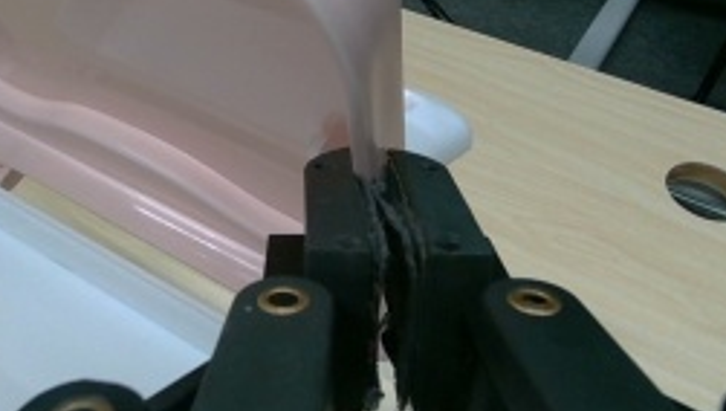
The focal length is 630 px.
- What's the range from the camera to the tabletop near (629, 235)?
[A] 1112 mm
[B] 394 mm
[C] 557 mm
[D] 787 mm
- [B]
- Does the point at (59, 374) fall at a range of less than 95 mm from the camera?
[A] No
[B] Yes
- [A]
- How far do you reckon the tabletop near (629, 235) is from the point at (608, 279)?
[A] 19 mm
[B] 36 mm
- [B]
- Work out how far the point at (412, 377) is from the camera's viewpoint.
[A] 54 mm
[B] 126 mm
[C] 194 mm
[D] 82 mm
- [D]
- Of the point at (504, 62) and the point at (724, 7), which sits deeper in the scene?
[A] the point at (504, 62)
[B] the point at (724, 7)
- [B]
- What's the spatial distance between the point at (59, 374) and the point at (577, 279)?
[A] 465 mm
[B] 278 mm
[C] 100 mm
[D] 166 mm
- [B]
